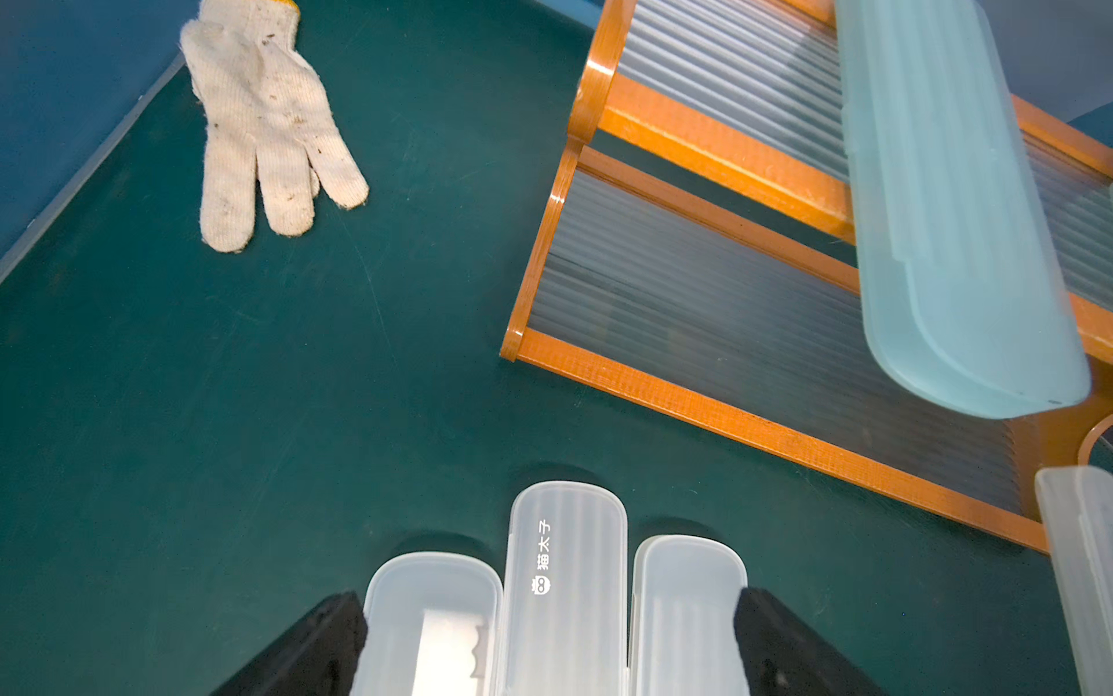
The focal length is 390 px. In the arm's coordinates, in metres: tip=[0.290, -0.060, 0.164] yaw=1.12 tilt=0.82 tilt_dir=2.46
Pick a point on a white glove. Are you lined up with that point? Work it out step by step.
White glove: at (264, 121)
Going straight down, the gripper lands at: (489, 550)
Error right in the picture ≈ -0.168 m
Error up in the picture ≈ 0.262 m
Picture right, in the arm's axes = (cos(yaw), sin(yaw)) = (cos(1.12), sin(1.12)) = (0.436, 0.900)
Picture up, in the arm's axes = (-sin(yaw), cos(yaw)) = (-0.900, 0.436)
Move = error right × picture right + error up × picture up = -0.168 × (0.436, 0.900) + 0.262 × (-0.900, 0.436) = (-0.309, -0.037) m
Goal = tip + move = (0.290, -0.060) + (-0.309, -0.037) = (-0.019, -0.097) m
Length of the move = √((-0.309)² + (-0.037)²) = 0.311 m
Lined up (within 0.02 m)? 0.311 ≥ 0.02, so no
